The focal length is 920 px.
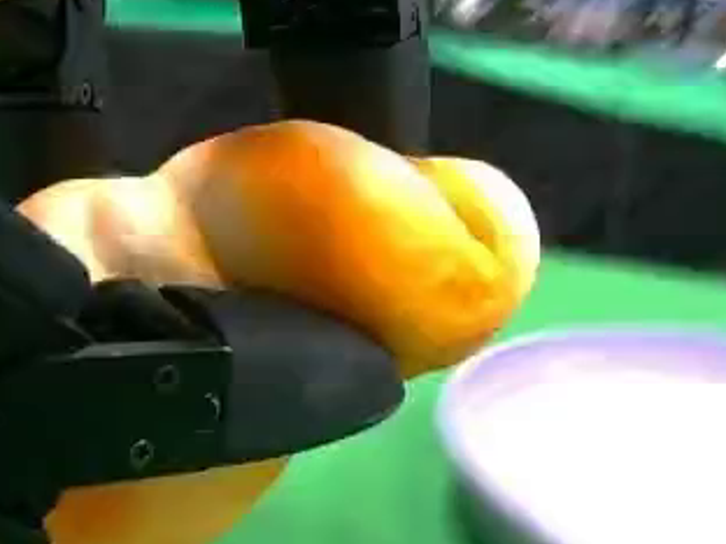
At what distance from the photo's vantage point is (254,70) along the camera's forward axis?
948 millimetres

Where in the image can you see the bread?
[317,231]

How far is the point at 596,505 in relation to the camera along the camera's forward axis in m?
0.242

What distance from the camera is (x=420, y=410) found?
293 millimetres

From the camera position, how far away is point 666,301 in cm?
45.5

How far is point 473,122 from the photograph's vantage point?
95.6cm

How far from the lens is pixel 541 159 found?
96.5cm
